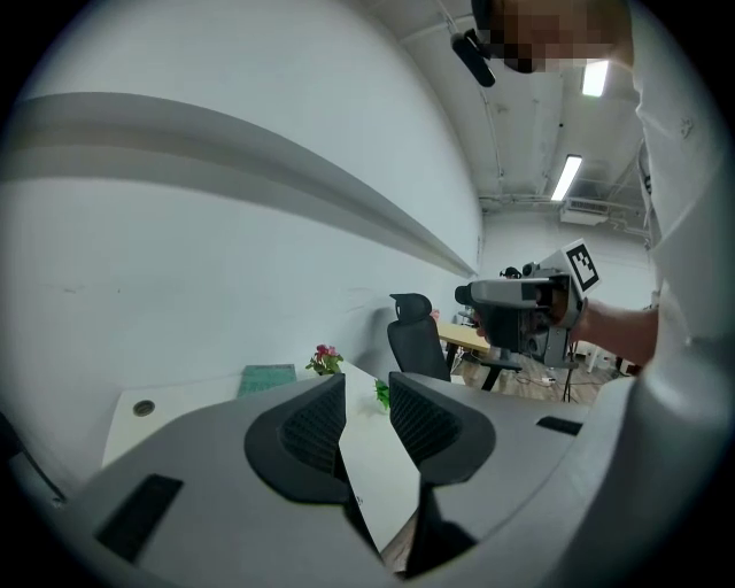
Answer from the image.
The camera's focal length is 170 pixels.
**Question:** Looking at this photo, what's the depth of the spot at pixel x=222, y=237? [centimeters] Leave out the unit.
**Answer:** 39.6

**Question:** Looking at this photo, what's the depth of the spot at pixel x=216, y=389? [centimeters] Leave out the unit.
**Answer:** 37.5

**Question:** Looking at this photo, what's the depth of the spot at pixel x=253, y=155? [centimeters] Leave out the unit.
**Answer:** 39.0

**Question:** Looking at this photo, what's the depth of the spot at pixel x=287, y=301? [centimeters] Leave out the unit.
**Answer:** 58.7

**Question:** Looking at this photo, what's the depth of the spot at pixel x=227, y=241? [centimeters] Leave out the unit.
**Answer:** 41.1

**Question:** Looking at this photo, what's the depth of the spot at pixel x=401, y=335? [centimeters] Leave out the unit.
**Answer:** 79.8

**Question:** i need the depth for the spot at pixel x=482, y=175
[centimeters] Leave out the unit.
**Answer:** 225.9

